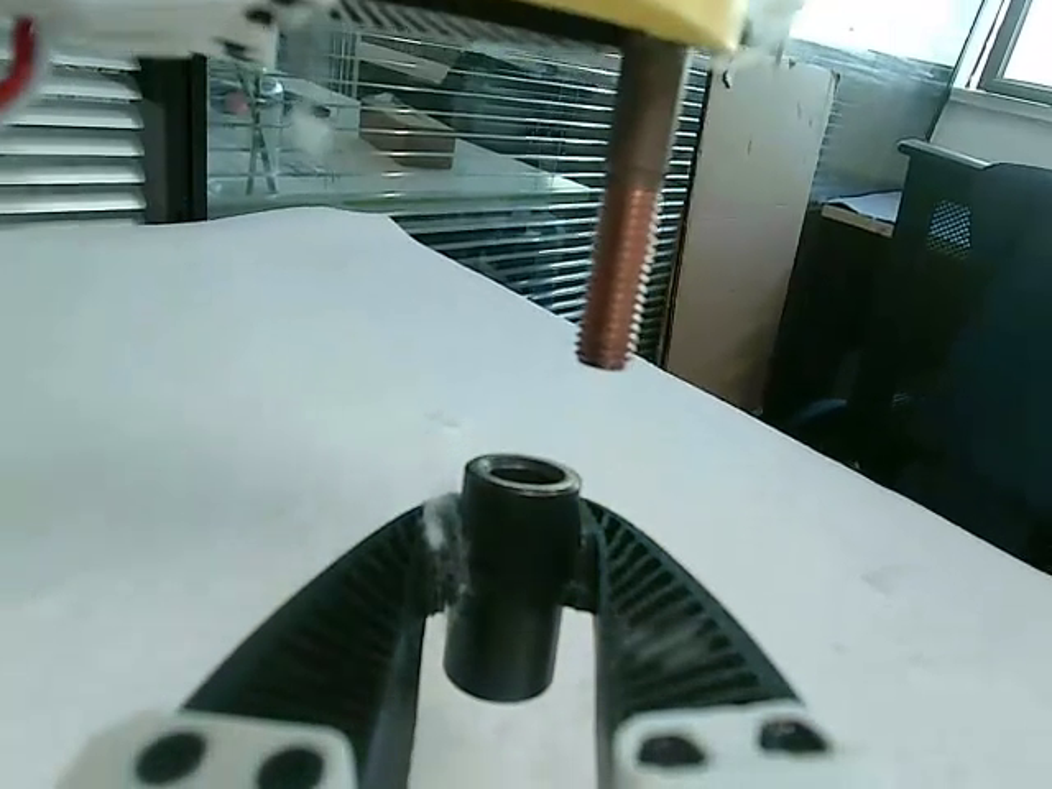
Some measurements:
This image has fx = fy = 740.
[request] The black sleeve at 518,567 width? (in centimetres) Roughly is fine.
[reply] About 2 centimetres across.
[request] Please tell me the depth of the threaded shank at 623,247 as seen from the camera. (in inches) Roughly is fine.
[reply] It's roughly 4 inches from the lens.
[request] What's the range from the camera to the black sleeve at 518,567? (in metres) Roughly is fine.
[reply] It's about 0.12 metres away.
